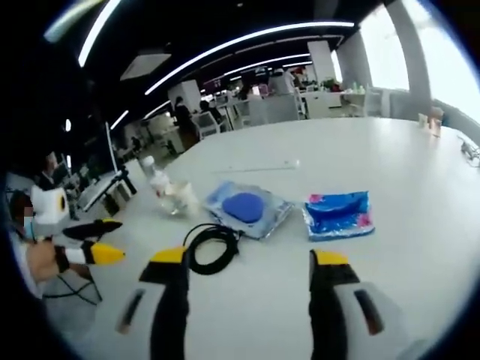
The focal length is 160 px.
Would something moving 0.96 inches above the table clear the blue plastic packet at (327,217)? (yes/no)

no

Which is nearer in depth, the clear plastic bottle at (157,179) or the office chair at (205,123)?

the clear plastic bottle

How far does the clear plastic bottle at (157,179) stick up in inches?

~6.7 inches

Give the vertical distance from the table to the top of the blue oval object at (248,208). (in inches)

~0.6 inches

